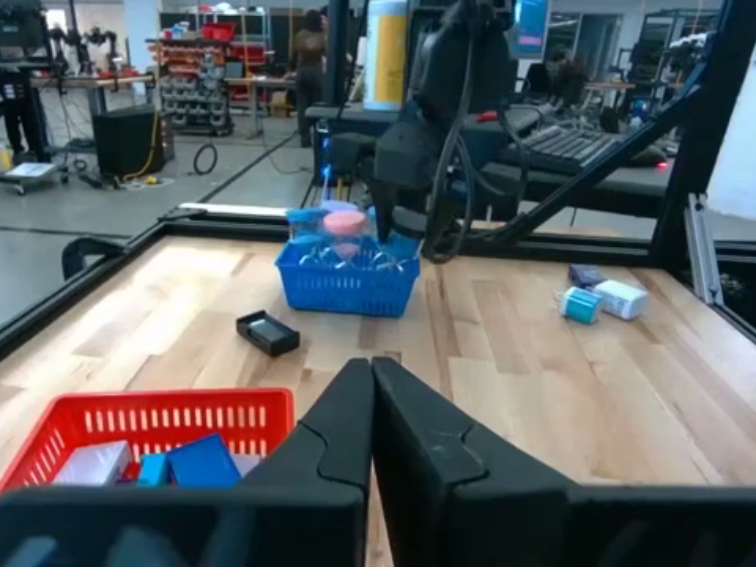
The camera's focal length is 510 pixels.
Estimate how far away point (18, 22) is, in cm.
338.2
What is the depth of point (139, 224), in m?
3.312
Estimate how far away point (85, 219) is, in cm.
339.0
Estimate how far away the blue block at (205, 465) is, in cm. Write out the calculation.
True size ≈ 3.4 cm
Edges: (175, 478), (231, 456)
Size in pixels = √((231 - 175)² + (478 - 456)²) = 60 px
Distance = focal length · true size / size in pixels = 510 · 3.4 / 60 = 28.9 cm
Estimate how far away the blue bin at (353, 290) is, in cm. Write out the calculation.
True size ≈ 13.8 cm
Edges: (281, 275), (410, 290)
Size in pixels = √((410 - 281)² + (290 - 275)²) = 130 px
Distance = focal length · true size / size in pixels = 510 · 13.8 / 130 = 54.1 cm
